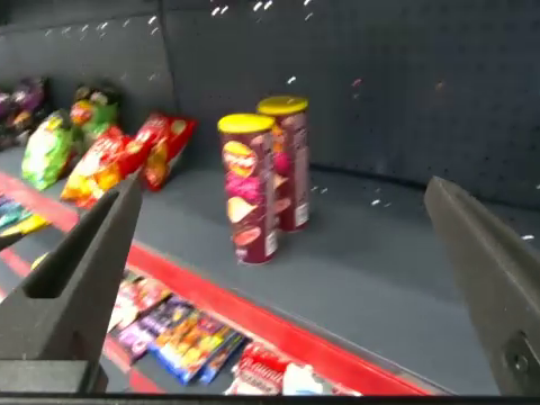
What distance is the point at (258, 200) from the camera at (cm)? 48.9cm
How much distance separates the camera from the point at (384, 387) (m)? 0.389m
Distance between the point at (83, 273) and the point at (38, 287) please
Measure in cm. 0.9cm
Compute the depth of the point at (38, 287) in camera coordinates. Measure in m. 0.077m
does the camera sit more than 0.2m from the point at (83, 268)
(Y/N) N
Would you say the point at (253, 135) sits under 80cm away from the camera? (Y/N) Y
